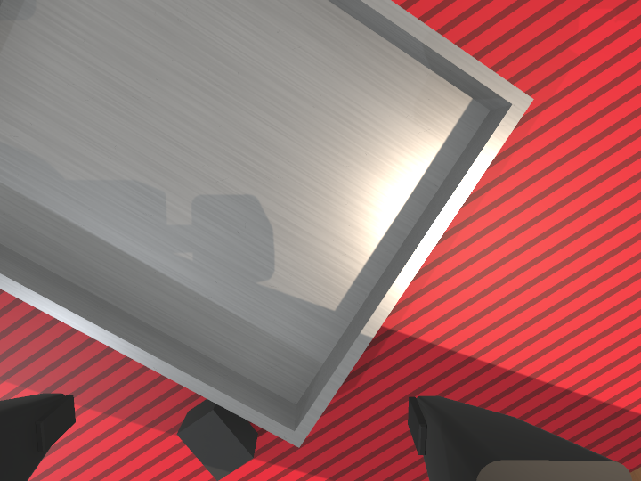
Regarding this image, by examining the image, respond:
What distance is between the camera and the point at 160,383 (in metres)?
0.274

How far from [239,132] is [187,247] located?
7.4 cm

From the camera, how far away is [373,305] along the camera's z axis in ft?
0.798

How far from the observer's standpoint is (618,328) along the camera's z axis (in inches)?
10.79

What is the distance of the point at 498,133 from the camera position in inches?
8.66

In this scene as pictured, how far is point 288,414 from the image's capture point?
0.855 ft

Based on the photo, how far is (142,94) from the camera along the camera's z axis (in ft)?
0.783

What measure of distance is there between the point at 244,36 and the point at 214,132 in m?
0.054

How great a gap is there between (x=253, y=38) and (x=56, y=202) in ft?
0.480

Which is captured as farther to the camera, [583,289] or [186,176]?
[583,289]

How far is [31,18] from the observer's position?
230mm

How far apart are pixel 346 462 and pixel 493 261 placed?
16.4cm

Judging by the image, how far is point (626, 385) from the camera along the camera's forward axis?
0.282m

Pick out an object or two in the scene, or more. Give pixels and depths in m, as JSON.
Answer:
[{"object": "tray", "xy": [235, 181], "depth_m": 0.249}, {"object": "block", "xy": [218, 438], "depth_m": 0.256}]

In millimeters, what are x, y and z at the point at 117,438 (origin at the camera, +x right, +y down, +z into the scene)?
(-132, 129, 281)

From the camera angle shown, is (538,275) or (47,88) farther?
(538,275)

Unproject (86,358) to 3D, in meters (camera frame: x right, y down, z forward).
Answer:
(-0.147, 0.074, 0.270)
